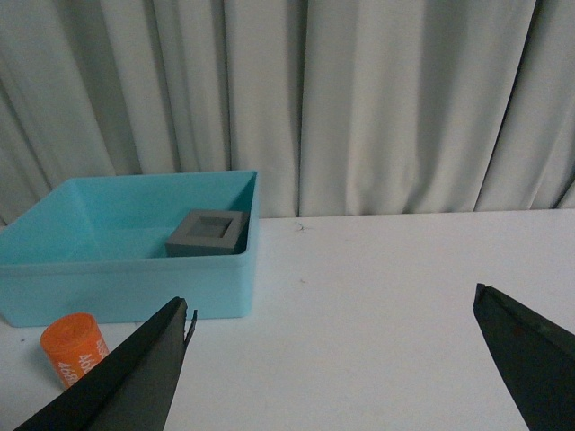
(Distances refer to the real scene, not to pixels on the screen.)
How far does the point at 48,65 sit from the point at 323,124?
0.401 metres

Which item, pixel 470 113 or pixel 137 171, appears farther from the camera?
pixel 137 171

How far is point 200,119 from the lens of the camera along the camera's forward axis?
1.775ft

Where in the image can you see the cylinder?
(74,349)

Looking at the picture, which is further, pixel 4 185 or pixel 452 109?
pixel 4 185

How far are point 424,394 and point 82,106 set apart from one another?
59.4 centimetres

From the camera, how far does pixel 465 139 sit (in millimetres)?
562

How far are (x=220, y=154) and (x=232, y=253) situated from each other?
0.699 ft

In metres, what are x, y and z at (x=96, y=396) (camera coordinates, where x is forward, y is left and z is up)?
(0.065, 0.035, -0.032)

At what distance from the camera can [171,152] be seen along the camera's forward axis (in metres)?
0.585

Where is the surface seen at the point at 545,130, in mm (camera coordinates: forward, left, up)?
(539, -393, 136)

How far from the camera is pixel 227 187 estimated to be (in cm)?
59.2

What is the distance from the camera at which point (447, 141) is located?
1.853 feet

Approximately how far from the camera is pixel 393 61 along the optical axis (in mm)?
507

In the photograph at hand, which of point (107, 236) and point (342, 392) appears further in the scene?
point (107, 236)

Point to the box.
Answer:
[126, 284]

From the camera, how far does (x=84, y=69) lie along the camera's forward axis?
51.9cm

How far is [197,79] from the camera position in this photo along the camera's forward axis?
0.503 m

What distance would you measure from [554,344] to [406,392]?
32.3 centimetres
